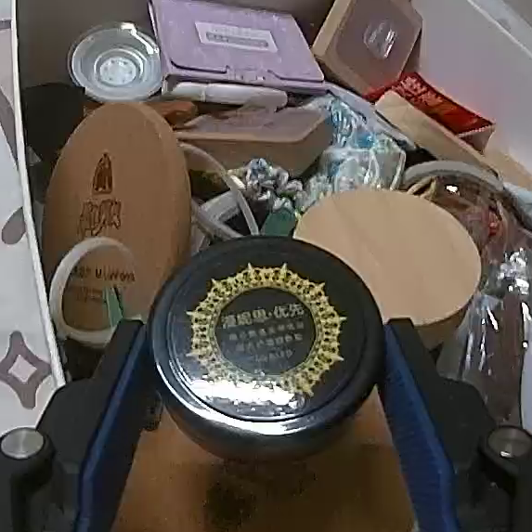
1. Before the grasp: does the metal lid located at x=267, y=338 fit within a 0.02 meters grip aperture? Answer yes or no.
no
2. the lilac case located at x=206, y=40 vs the metal lid located at x=267, y=338, which is further away
Use a full sentence.
From the camera's viewpoint, the farther of the lilac case located at x=206, y=40 and the metal lid located at x=267, y=338 is the lilac case.
